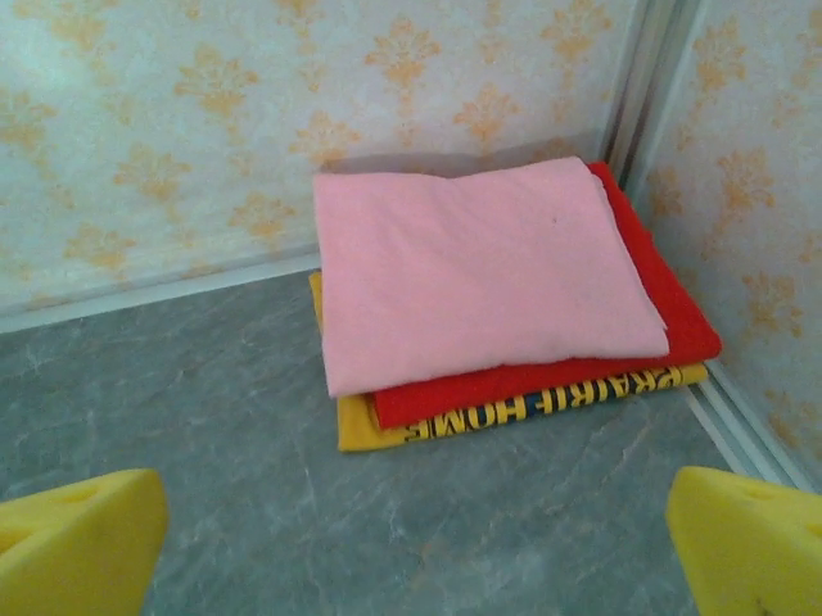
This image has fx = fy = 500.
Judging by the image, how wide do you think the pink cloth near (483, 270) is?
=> 9 in
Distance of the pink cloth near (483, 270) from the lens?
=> 14 in
